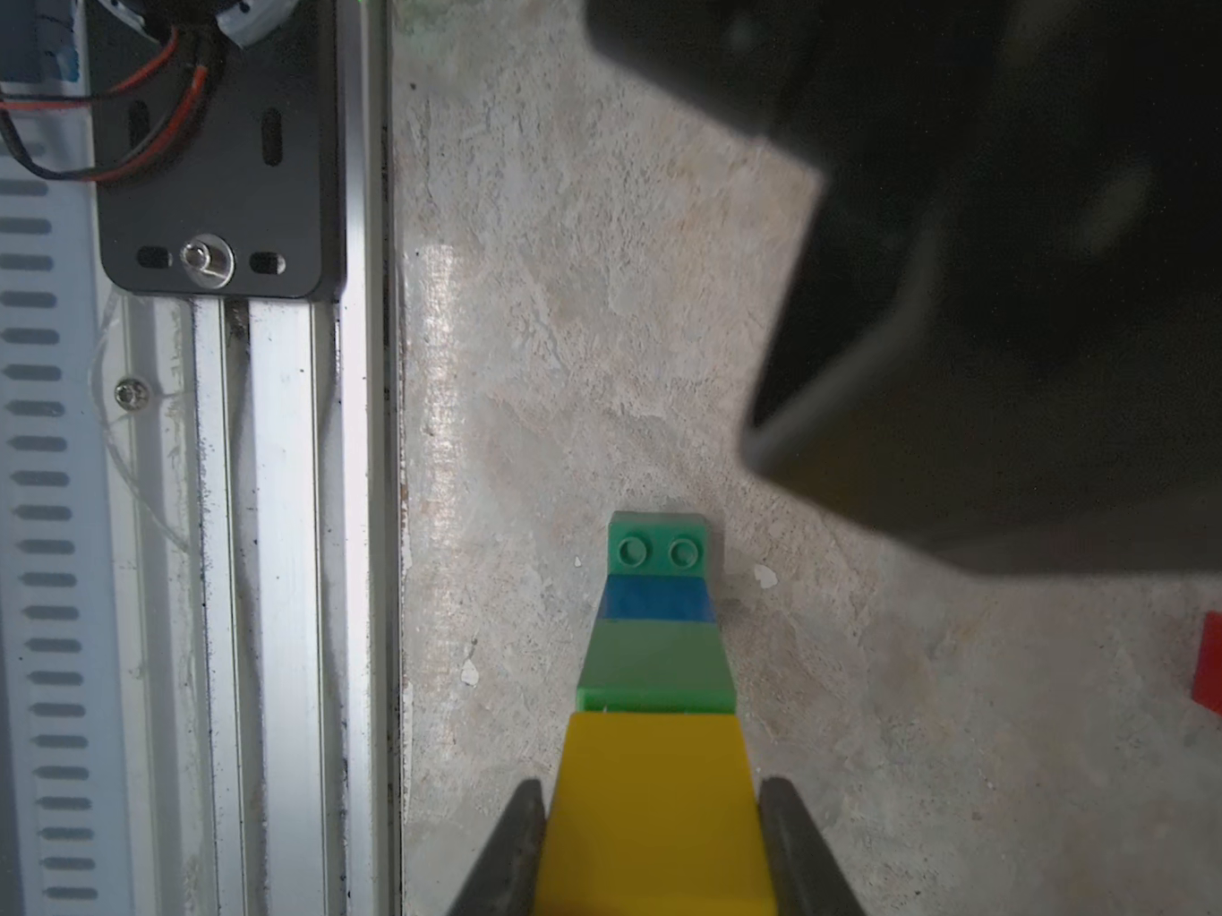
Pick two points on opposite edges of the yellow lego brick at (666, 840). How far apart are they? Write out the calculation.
Actual span ~ 2.9 cm
Opposite edges: (544, 840), (762, 840)
Apparent span = 762 - 544 = 218 px
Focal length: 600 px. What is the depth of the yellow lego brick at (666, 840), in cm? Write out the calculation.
Distance from the camera = focal length * actual span / apparent span = 600 * 2.9 / 218 = 8.0 cm
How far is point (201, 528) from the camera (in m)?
0.210
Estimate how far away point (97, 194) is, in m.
0.187
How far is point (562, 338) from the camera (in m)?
0.204
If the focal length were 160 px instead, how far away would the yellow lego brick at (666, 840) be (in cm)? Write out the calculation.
Distance from the camera = focal length * actual span / apparent span = 160 * 2.9 / 218 = 2.1 cm
